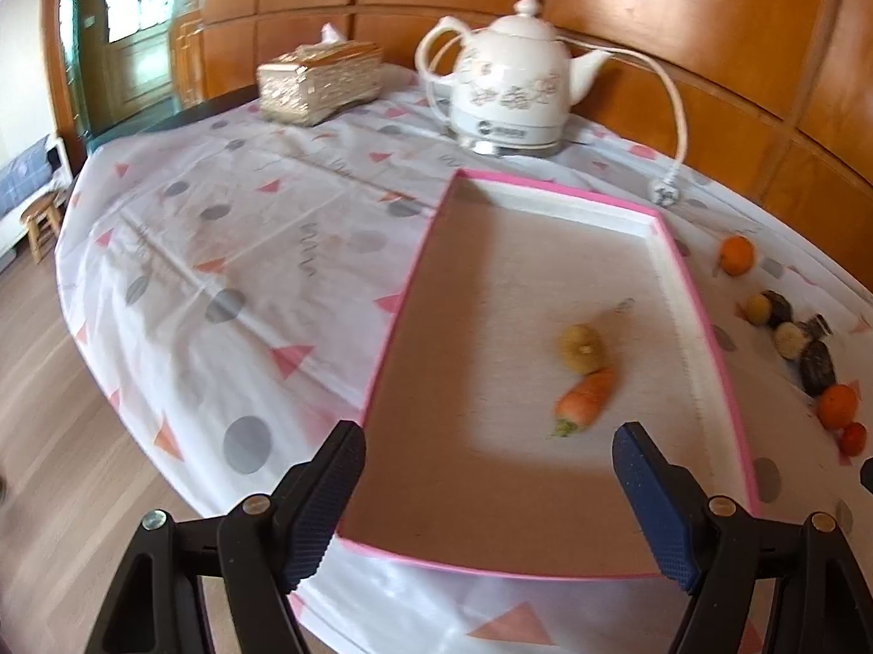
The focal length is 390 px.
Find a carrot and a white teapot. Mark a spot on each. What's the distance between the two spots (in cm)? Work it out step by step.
Carrot: pixel (580, 405), depth ≈ 18.2 cm
White teapot: pixel (514, 83), depth ≈ 36.7 cm
Gap across the image ≈ 30.0 cm
Depth gap = 36.7 - 18.2 = 18.5 cm
Straight-line distance = √(gap across the image² + depth gap²) = √(30.0² + 18.5²) = 35.2 cm
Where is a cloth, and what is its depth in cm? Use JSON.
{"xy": [232, 258], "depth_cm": 24.6}
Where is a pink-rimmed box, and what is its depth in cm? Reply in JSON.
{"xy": [468, 483], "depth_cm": 16.6}
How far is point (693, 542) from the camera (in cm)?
6.2
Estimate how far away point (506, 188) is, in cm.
32.4
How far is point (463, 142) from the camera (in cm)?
43.4
